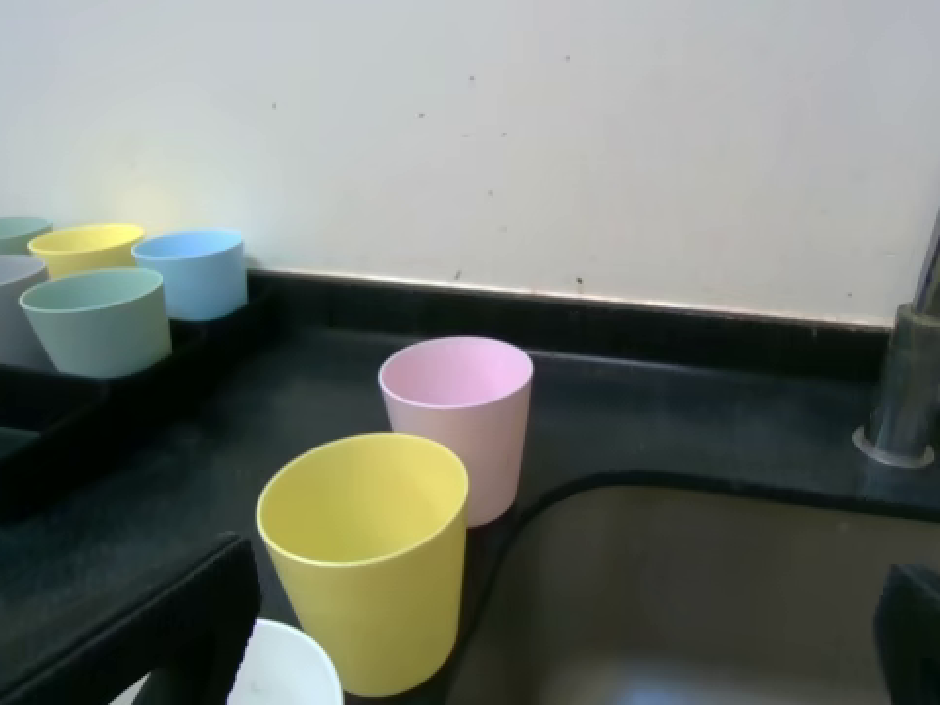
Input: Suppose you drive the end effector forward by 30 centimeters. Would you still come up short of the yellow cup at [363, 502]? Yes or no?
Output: no
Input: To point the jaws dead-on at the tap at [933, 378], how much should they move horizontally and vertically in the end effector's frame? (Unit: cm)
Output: To line the gripper up with the tap at [933, 378] in its own frame, it should move 21.4 centimeters to the right and 11.7 centimeters down.
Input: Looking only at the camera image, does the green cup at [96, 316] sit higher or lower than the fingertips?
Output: The green cup at [96, 316] is higher in the camera image.
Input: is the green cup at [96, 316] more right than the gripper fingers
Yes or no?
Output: no
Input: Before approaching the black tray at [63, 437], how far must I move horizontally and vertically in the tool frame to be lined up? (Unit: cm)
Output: In the tool frame, pointing the fingers straight at the black tray at [63, 437] calls for a shift of 28.4 centimeters to the left and 13.3 centimeters down.
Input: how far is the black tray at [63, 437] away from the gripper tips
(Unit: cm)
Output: 37.9 centimeters in a straight line.
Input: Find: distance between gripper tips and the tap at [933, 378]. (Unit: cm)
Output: Close to 35.7 centimeters.
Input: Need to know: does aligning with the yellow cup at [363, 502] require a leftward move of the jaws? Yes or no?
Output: yes
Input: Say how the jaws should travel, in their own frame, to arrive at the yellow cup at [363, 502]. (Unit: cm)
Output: The gripper should go 9.1 centimeters to the left, 11.3 centimeters down and 14.1 centimeters forward.
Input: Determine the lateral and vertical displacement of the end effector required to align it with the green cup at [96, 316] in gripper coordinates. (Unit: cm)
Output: The alignment correction needed for the green cup at [96, 316] in the end effector's frame is 29.1 centimeters to the left and 8.7 centimeters down.
